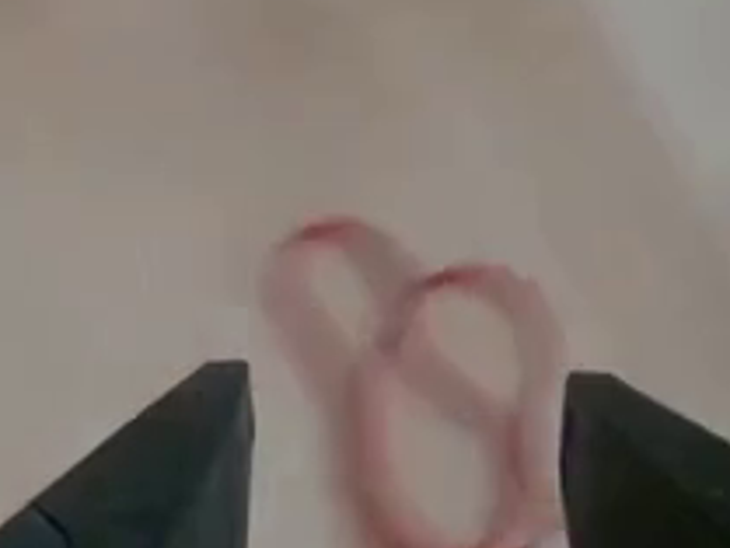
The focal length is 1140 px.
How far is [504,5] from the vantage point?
0.289 meters

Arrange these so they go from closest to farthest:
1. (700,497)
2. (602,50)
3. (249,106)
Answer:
(700,497) → (249,106) → (602,50)

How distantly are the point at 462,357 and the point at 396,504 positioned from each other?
0.035m

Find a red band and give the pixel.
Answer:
(406,403)

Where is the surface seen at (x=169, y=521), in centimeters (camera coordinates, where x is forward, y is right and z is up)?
(7.2, -1.2, -1.6)

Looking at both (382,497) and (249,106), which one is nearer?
(382,497)

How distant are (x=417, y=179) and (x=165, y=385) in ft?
0.251

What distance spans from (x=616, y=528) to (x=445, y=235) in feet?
0.508

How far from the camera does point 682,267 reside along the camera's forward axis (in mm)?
261

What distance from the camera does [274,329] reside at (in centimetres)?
22.0

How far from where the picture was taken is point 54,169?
0.223 m

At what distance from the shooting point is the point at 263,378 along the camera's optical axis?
0.214m

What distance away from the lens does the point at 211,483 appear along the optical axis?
0.264 ft

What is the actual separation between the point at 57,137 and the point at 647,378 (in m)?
0.132

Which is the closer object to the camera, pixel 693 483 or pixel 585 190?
pixel 693 483

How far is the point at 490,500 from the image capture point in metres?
0.216

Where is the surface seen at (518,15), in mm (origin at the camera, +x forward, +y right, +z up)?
(288, 39, 66)

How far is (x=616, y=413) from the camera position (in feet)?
0.316
